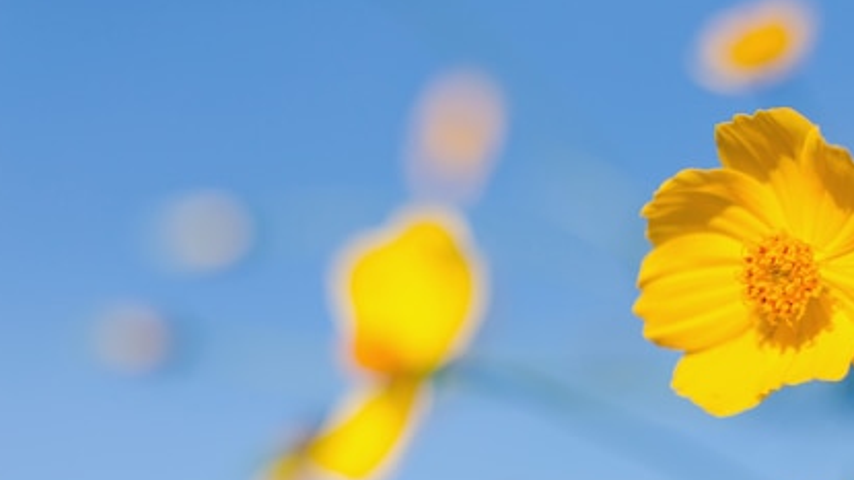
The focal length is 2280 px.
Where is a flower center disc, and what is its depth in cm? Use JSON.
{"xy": [780, 279], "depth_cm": 35.0}
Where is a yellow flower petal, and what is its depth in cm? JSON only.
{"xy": [764, 363], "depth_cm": 34.7}
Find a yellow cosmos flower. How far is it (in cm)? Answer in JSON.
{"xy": [780, 268], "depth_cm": 35.2}
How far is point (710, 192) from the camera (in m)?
0.347
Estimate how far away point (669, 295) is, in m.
0.347
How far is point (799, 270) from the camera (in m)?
0.351
